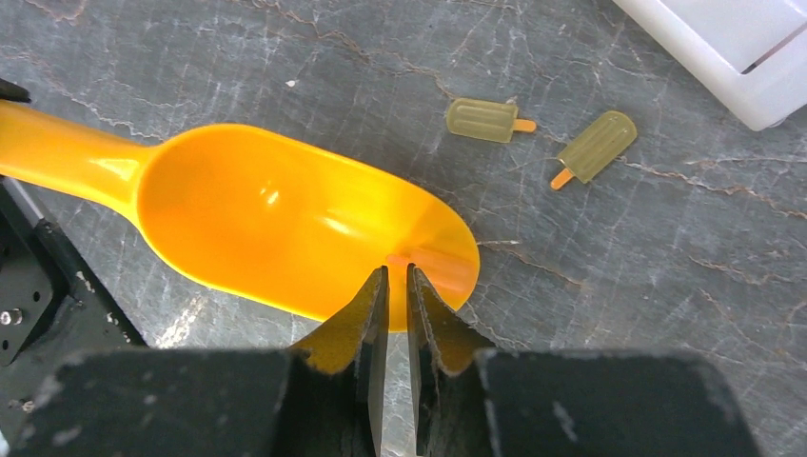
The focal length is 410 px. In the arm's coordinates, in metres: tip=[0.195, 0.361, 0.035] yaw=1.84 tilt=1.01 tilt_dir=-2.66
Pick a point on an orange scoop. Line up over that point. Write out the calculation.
Orange scoop: at (286, 224)
Where the gripper would land: (397, 275)
Offset right in the picture ≈ -0.038 m
Offset up in the picture ≈ 0.019 m
Picture right, in the arm's axes = (cos(yaw), sin(yaw)) = (cos(1.84), sin(1.84)) = (-0.266, 0.964)
Picture up, in the arm's axes = (-sin(yaw), cos(yaw)) = (-0.964, -0.266)
Move = offset right · picture right + offset up · picture up = -0.038 · (-0.266, 0.964) + 0.019 · (-0.964, -0.266) = (-0.008, -0.042) m
Goal = tip + move = (0.195, 0.361) + (-0.008, -0.042) = (0.187, 0.319) m
Distance to move = √((-0.008)² + (-0.042)²) = 0.043 m
Lined up already (within 0.02 m)? 0.043 ≥ 0.02, so no
